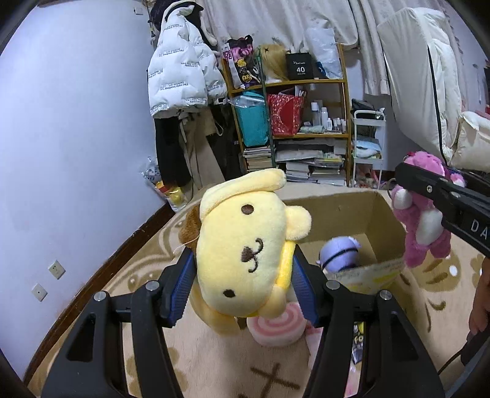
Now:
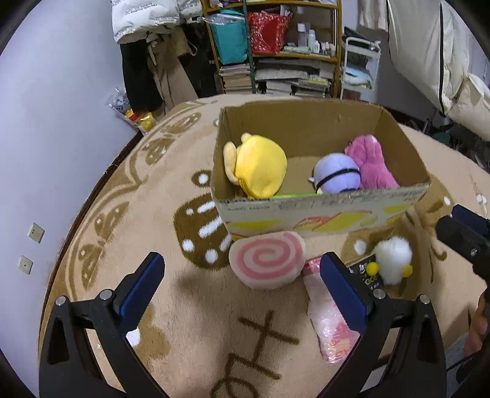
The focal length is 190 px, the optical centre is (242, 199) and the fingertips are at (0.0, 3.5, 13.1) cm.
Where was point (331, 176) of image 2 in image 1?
[332, 257]
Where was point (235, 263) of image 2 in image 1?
[251, 324]
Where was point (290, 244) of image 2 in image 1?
[294, 311]
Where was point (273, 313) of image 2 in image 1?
[279, 365]
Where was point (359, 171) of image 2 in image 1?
[357, 250]
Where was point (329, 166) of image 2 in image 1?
[331, 249]
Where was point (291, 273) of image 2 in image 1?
[294, 332]
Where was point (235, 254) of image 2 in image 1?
[251, 317]
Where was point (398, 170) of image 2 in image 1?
[388, 247]
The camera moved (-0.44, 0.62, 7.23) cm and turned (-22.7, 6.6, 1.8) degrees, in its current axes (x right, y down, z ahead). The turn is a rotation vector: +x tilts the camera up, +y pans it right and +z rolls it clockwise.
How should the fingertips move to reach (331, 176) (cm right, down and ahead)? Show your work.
Same point in image 1: (332, 257)
Lens distortion: too large to triangulate
Estimated depth ≈ 22.5 cm
Right of the camera ≈ 11.6 cm
Down from the camera ≈ -3.0 cm
Offset = (right, down, depth) - fingertips = (11.6, -3.0, 22.5) - (0.0, 3.5, 13.1) = (11.6, -6.5, 9.4) cm
Between the fingers? no
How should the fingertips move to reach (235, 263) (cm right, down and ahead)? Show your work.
Same point in image 1: (251, 324)
Lens distortion: too large to triangulate
Estimated depth ≈ 17.7 cm
Right of the camera ≈ -0.7 cm
Down from the camera ≈ 6.2 cm
Offset = (right, down, depth) - fingertips = (-0.7, 6.2, 17.7) - (0.0, 3.5, 13.1) = (-0.7, 2.7, 4.6) cm
Between the fingers? no
